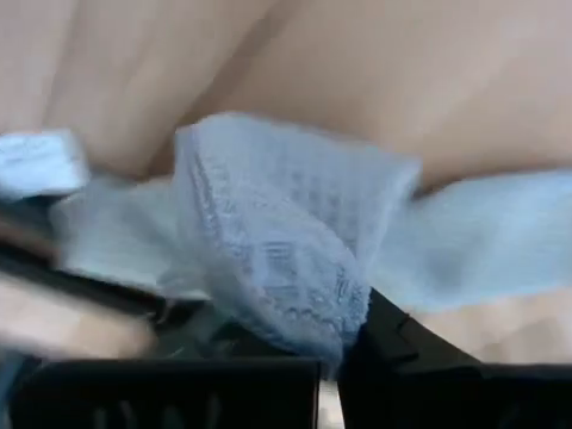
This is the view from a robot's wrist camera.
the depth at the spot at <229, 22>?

173 millimeters

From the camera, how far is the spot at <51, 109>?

199 millimeters

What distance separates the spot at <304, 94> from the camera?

197 millimeters

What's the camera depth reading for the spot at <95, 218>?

224 millimeters

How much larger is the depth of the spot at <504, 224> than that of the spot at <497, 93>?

48 millimeters

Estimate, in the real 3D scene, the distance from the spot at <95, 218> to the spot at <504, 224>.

253 millimeters

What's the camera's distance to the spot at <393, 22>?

174 millimeters

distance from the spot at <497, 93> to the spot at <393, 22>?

71 millimeters

